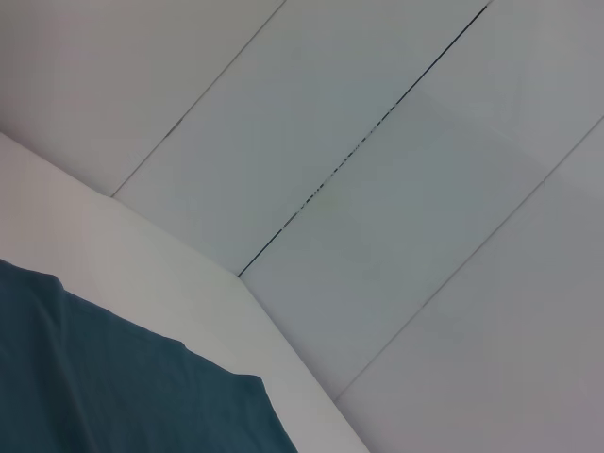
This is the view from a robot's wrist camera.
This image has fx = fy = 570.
Q1. What's the distance from my viewpoint to point 434,276?
a. 1065 mm b. 1751 mm
A1. a

Q2. Guess how far point 86,317 is from the lens.
a. 579 mm b. 987 mm c. 2865 mm d. 1682 mm
A2. a

Q3. Is the shirt @ 112,377 in front of point 370,299, as seen from the camera?
a. Yes b. No
A3. a

Q4. Depth estimate for point 571,145, please.
a. 1021 mm b. 483 mm
A4. a

